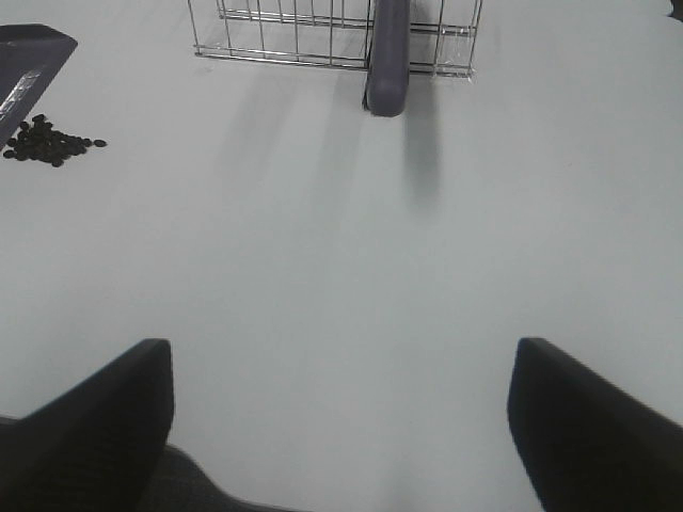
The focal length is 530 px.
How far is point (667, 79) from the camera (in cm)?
56.3
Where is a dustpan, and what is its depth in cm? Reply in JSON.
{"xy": [27, 64], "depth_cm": 56.9}
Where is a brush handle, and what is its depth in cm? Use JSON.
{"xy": [386, 54], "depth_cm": 37.1}
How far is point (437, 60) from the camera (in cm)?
57.5
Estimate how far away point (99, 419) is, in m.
0.086
